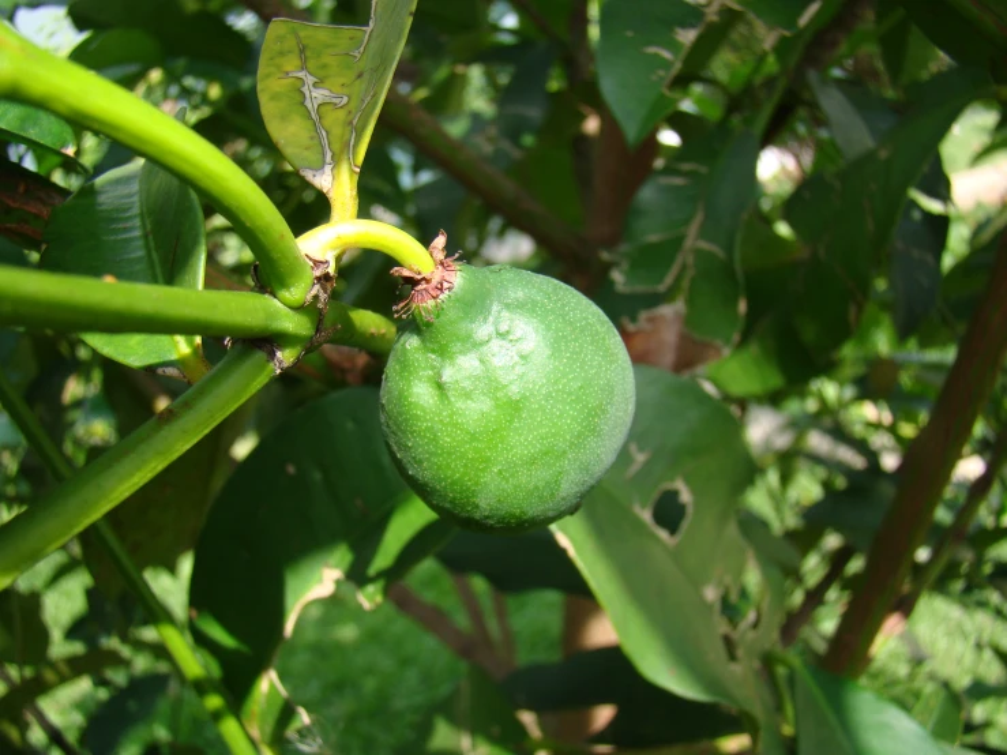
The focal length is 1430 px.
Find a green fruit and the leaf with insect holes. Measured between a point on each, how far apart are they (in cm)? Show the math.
Green fruit: at (507, 399), depth ≈ 24.5 cm
Leaf with insect holes: at (680, 558), depth ≈ 35.3 cm
Difference in the image plane ≈ 5.9 cm
Depth difference = 35.3 - 24.5 = 10.8 cm
Total distance = sqrt(difference in the image plane^2 + depth difference^2) = sqrt(5.9^2 + 10.8^2) = 12.3 cm
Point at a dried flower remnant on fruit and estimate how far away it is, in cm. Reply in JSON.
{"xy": [428, 281], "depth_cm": 24.6}
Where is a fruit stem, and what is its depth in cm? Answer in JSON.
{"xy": [365, 240], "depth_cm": 22.7}
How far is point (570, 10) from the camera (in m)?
0.51
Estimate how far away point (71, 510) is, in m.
0.20
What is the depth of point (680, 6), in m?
0.35
